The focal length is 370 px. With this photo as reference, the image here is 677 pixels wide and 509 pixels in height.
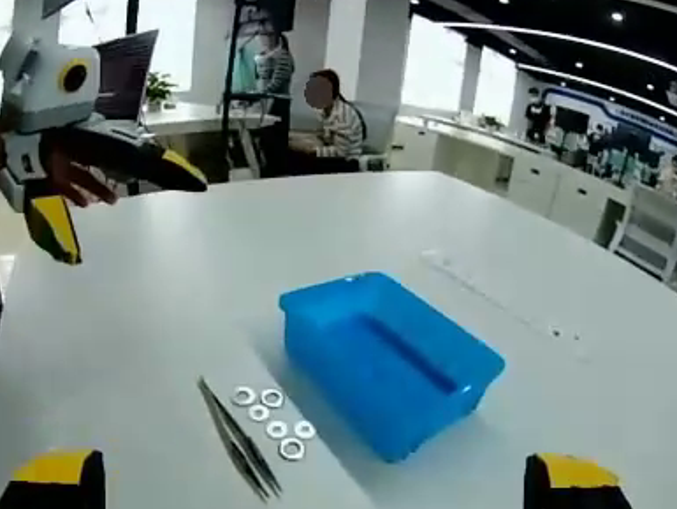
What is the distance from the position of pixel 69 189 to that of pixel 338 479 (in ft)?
1.07

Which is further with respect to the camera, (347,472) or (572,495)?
(347,472)

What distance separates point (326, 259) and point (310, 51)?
14.568 feet

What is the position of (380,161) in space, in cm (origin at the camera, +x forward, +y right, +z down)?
(244.8, 28.6, -63.0)

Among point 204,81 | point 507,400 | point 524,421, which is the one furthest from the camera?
point 204,81

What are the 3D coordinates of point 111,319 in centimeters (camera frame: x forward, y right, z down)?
(32.9, -23.4, 6.3)

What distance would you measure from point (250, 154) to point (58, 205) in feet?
7.44

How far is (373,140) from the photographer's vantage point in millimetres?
2603

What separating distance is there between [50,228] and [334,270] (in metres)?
0.35

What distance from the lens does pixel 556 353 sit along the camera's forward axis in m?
0.38

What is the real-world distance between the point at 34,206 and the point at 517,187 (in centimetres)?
279.2

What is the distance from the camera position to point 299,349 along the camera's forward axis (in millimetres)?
308

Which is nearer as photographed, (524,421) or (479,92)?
(524,421)

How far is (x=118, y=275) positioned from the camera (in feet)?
1.33

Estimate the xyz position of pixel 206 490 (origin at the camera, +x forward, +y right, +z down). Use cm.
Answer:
(19.2, -8.3, 14.9)

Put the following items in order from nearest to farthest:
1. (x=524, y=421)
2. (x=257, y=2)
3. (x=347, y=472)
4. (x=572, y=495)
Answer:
(x=572, y=495), (x=347, y=472), (x=524, y=421), (x=257, y=2)

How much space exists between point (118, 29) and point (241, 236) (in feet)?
13.21

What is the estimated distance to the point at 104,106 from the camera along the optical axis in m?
0.74

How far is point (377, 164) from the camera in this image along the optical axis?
2.44m

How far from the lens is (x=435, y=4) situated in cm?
428.6

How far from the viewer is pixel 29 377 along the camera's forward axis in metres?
0.23

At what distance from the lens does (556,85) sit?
5.19 metres

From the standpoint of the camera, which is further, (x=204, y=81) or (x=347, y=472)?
(x=204, y=81)
